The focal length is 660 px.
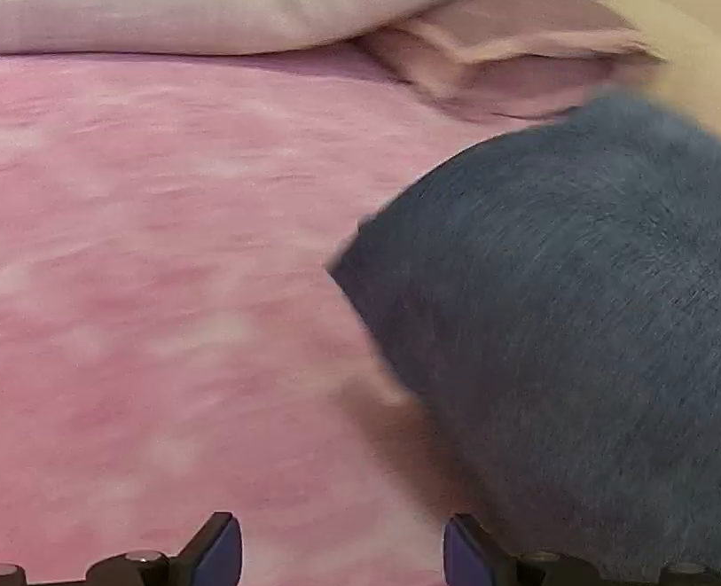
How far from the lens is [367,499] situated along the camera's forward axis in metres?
0.305

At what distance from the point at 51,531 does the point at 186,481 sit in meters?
0.068

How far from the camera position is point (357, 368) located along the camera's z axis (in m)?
0.388

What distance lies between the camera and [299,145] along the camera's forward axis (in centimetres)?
62.2

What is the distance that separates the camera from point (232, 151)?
0.573 metres

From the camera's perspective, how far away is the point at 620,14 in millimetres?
988

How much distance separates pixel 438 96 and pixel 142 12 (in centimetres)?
39.7

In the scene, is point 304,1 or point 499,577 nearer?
point 499,577

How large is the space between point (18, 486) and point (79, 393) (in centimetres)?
6.6

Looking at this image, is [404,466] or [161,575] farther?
[404,466]

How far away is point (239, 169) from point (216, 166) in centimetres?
1.9

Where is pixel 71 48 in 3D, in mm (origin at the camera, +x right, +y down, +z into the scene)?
(-303, -270, 627)

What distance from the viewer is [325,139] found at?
2.143 ft

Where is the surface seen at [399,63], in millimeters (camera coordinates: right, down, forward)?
(56, -331, 910)

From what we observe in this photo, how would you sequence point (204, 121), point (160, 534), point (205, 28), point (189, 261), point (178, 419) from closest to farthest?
point (160, 534) → point (178, 419) → point (189, 261) → point (204, 121) → point (205, 28)

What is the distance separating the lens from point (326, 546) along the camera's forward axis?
27.6 centimetres

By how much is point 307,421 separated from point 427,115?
583 millimetres

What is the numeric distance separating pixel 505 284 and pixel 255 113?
466 mm

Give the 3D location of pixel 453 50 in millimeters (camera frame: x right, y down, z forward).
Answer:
(122, -322, 829)

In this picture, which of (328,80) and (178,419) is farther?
(328,80)

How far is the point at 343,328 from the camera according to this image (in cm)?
41.7

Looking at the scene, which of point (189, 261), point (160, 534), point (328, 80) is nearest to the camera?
point (160, 534)

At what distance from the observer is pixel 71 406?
0.976 ft
